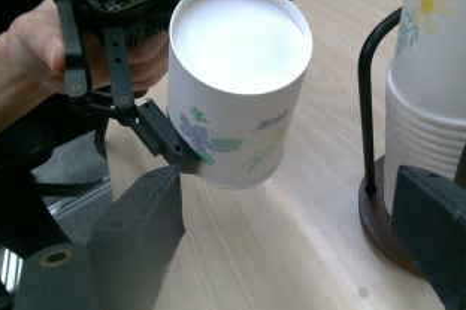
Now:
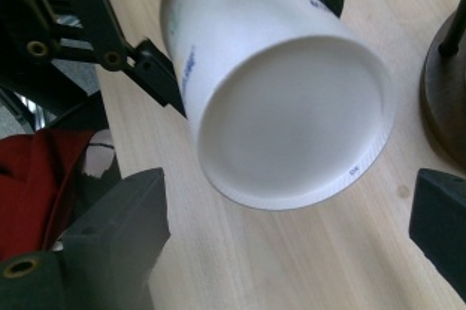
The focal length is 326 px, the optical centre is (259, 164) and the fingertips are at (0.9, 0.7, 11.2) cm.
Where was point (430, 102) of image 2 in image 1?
[367, 222]
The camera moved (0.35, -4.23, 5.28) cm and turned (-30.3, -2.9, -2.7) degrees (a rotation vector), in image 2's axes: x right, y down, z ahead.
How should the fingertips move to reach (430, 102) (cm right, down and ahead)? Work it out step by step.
Match in image 1: (367, 222)
Lens distortion: small
Without the rotation = (367, 222) rotated by (30.3, 2.9, 2.7) degrees = (393, 49)
Disparity in y = 49 - 102 = -53 px
Pixels from centre = 49 - 164 = -115 px
Depth = (focal length * move down - pixels from centre * move ahead) / disparity = (326 * (-4.23) - (-115) * 5.28) / (-53) = (-1378.98 - (-607.2)) / (-53) = -771.78 / (-53) = 14.6 cm
Right of the camera = (x - centre x) * depth / focal length = (430 - 259) * 14.6 / 326 = 7.7 cm
Down from the camera = (y - centre y) * depth / focal length = (102 - 164) * 14.6 / 326 = -2.8 cm
Offset = (right, down, depth) - fingertips = (7.7, -2.8, 14.6) - (0.9, 0.7, 11.2) = (6.8, -3.5, 3.4) cm
Would the fingertips close on that exact spot? no
